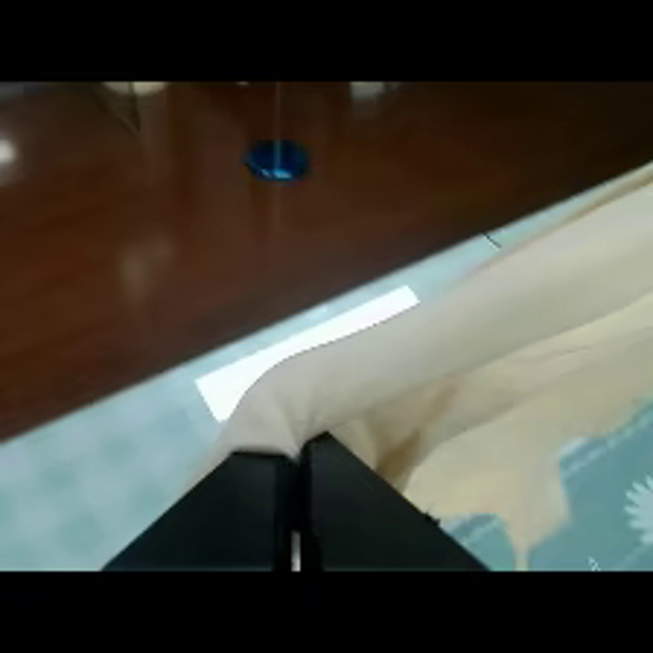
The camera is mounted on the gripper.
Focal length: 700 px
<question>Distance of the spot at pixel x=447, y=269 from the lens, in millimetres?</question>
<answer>about 1102mm</answer>
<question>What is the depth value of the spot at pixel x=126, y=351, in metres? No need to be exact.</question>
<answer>about 0.95m</answer>
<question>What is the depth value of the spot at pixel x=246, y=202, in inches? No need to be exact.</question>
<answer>about 47in</answer>
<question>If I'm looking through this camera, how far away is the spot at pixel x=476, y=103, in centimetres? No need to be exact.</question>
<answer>about 150cm</answer>
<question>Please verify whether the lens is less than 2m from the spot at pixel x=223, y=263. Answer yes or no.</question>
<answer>yes</answer>
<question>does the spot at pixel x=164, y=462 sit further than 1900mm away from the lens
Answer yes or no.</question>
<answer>no</answer>
